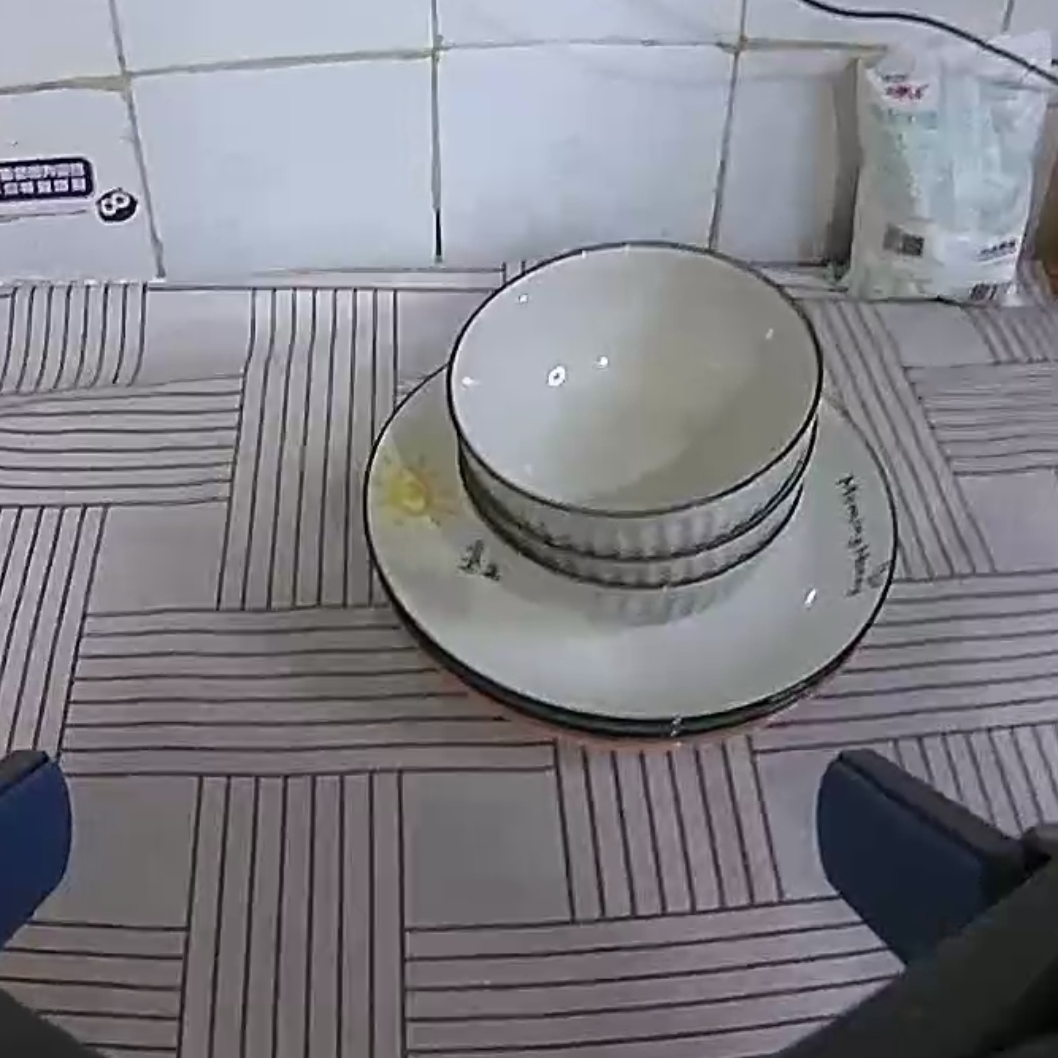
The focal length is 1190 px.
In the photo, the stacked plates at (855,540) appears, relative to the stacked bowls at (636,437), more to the right.
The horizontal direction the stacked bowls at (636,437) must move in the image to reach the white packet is right.
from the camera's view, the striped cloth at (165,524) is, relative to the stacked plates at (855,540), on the left.
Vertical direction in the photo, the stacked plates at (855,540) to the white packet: up.
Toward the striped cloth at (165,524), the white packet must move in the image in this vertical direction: down.
